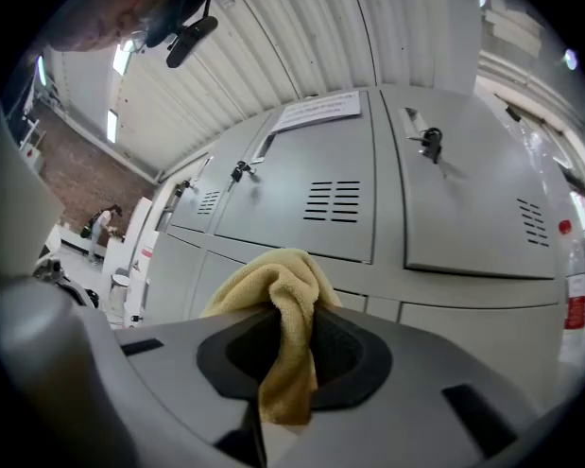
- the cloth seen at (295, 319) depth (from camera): 87 mm
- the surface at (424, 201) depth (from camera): 117 mm
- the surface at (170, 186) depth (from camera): 2946 mm
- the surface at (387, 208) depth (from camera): 139 mm
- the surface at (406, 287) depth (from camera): 105 mm
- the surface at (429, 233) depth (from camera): 106 mm
